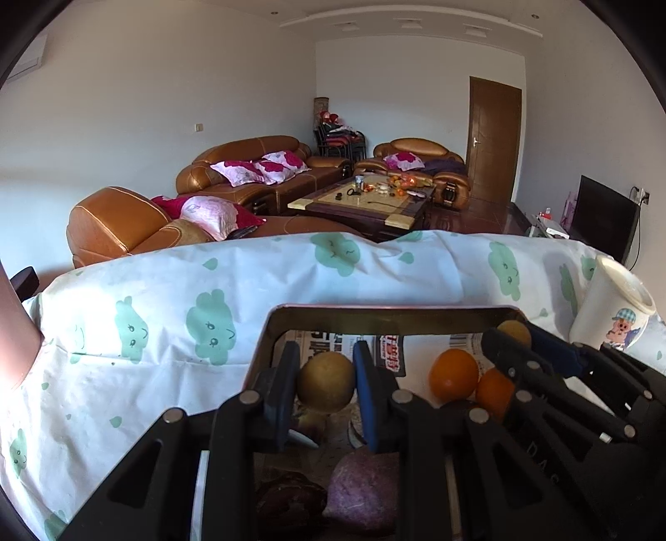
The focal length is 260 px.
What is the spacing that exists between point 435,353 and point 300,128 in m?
4.240

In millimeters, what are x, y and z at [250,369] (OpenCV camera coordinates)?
(-41, 47, 130)

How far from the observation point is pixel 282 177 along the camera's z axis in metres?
2.360

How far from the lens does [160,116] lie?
1611 mm

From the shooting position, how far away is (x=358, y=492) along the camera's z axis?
0.251 ft

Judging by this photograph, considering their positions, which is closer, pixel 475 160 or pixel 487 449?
pixel 487 449

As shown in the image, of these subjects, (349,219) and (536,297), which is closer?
(536,297)

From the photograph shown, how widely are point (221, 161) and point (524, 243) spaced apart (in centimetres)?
259.2

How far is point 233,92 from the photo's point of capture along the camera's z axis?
2.226 meters

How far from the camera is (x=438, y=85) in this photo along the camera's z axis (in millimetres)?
2765

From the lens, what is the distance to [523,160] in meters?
2.744

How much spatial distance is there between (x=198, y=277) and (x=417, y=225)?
1.496 m

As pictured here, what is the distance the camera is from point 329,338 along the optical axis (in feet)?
0.636

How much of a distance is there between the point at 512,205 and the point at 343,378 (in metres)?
4.588

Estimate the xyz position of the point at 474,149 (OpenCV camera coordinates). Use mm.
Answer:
(2361, -2147, 3114)

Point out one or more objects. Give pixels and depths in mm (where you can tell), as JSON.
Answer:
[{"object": "round yellow-brown fruit", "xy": [326, 383], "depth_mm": 97}, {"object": "newspaper-lined metal tray", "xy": [395, 309], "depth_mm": 174}, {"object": "purple fruit", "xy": [361, 495], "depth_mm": 75}, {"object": "lidded white mug", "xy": [612, 308]}]

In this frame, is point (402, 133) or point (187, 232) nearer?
point (187, 232)

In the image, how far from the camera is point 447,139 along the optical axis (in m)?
3.203
